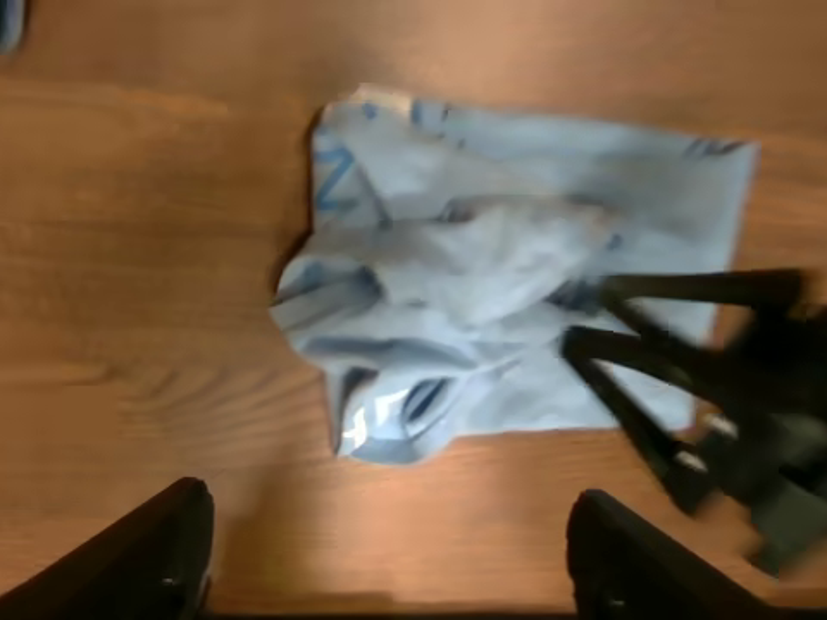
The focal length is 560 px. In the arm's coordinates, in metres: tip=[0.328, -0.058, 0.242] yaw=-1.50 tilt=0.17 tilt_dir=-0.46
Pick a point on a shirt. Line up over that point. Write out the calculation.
Shirt: at (497, 278)
Going straight down, the gripper lands at: (360, 262)
Error right in the picture ≈ 0.063 m
Error up in the picture ≈ -0.003 m
Picture right, in the arm's axes = (cos(yaw), sin(yaw)) = (cos(-1.50), sin(-1.50)) = (0.071, -0.997)
Picture up, in the arm's axes = (-sin(yaw), cos(yaw)) = (0.997, 0.071)
Move = error right · picture right + error up · picture up = 0.063 · (0.071, -0.997) + (-0.003) · (0.997, 0.071) = (0.001, -0.063) m
Target = tip + move = (0.328, -0.058) + (0.001, -0.063) = (0.329, -0.121) m
Length of the move = √(0.001² + (-0.063)²) = 0.063 m
Lined up already (within 0.02 m)? 0.063 ≥ 0.02, so no
